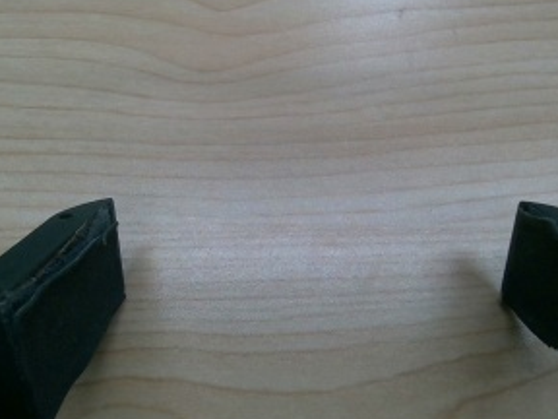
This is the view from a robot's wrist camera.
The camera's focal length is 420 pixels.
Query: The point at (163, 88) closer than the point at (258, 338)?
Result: nope
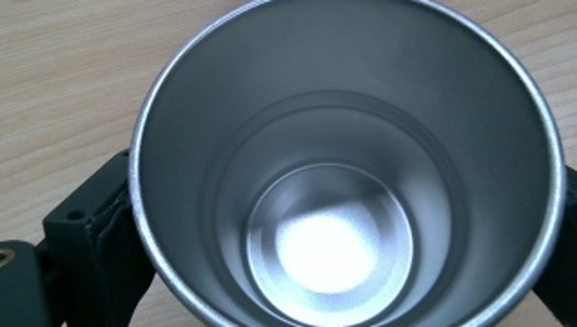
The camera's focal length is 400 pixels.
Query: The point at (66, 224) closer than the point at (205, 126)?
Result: yep
